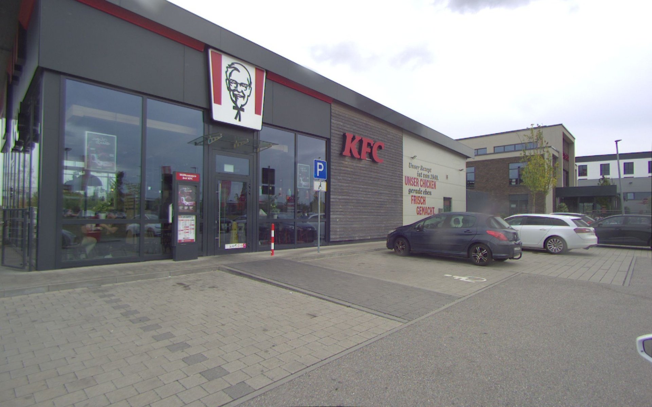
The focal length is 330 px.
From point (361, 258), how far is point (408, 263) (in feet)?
4.62

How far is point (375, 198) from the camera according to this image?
15518mm

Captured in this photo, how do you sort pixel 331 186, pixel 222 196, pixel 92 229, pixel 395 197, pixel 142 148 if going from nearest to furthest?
pixel 142 148
pixel 331 186
pixel 395 197
pixel 92 229
pixel 222 196

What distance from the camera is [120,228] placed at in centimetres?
3760

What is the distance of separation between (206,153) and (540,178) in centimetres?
1558

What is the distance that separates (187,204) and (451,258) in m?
7.72

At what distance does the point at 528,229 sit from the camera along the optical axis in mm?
13313

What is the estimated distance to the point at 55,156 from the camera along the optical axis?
7.13m

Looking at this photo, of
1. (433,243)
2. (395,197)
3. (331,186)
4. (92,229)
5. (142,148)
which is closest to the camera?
(142,148)

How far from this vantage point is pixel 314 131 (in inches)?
499

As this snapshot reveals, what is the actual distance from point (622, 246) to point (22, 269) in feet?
66.7

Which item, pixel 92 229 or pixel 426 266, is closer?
pixel 426 266

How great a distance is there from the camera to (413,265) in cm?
875

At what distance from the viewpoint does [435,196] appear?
67.0ft

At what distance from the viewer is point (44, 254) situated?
706 cm

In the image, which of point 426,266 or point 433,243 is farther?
point 433,243

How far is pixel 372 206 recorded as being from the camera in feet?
50.8

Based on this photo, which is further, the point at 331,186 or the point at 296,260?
the point at 331,186

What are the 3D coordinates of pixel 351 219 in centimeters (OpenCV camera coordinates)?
(98, 57, 1426)

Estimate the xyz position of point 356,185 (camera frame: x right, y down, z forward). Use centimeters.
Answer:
(123, -88, 1456)

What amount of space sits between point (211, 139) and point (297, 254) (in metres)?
4.12

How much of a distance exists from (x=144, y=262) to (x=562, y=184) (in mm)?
35539

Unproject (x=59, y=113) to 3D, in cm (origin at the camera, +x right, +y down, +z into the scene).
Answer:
(-577, -192, 719)
